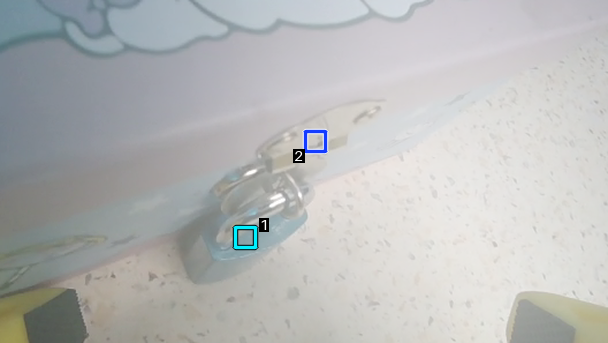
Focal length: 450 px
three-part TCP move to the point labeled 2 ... 0 cm to the right, 4 cm up, 0 cm back
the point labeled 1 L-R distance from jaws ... 1 cm to the left
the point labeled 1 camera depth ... 9 cm
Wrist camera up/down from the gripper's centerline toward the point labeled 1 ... up
